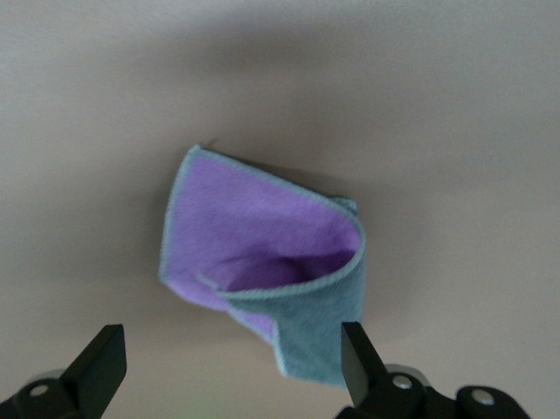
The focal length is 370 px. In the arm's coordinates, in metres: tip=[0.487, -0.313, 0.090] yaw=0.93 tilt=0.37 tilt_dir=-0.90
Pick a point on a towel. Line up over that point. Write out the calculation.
Towel: pixel (266, 251)
Where the gripper would land: (254, 221)
Gap right in the image: about 0.008 m
Gap up in the image: about -0.024 m
Image right, in the arm's axes = (cos(yaw), sin(yaw)) = (cos(0.93), sin(0.93)) = (0.598, 0.802)
Image up, in the arm's axes = (-sin(yaw), cos(yaw)) = (-0.802, 0.598)
Move = gap right * image right + gap up * image up = 0.008 * (0.598, 0.802) + (-0.024) * (-0.802, 0.598) = (0.024, -0.008) m
New position = tip + move = (0.487, -0.313) + (0.024, -0.008) = (0.511, -0.321) m
Distance to move = sqrt(0.024^2 + (-0.008)^2) = 0.025 m
Lined up already (within 0.02 m)? 0.025 >= 0.02, so no
